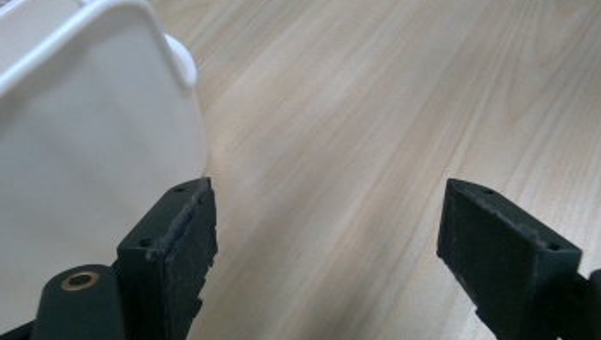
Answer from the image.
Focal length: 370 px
Operator: Checking: how far is point <399, 308> from my camera right now?
1: 5.1 inches 2: 3.6 inches
Robot: 1
Operator: Quick one: point <495, 9> or the bin wall @ <60, 146>, which is farther out from the camera?
1: the bin wall @ <60, 146> 2: point <495, 9>
Robot: 2
Operator: Let me check the distance from point <495, 9> to the bin wall @ <60, 146>.
1: 36.6 inches 2: 17.6 inches 3: 8.5 inches 4: 4.1 inches
Robot: 3
Operator: Measured from the camera, is point <217, 279> farther than point <320, 30>?
1: Yes 2: No
Robot: 2
Operator: Pick the nearer of point <572, 193> and point <167, 24>.
1: point <572, 193> 2: point <167, 24>
Robot: 1
Operator: Looking at this photo, what's the depth of point <474, 112>?
1: 13.1 inches 2: 6.7 inches 3: 25.6 inches 4: 3.4 inches
Robot: 2
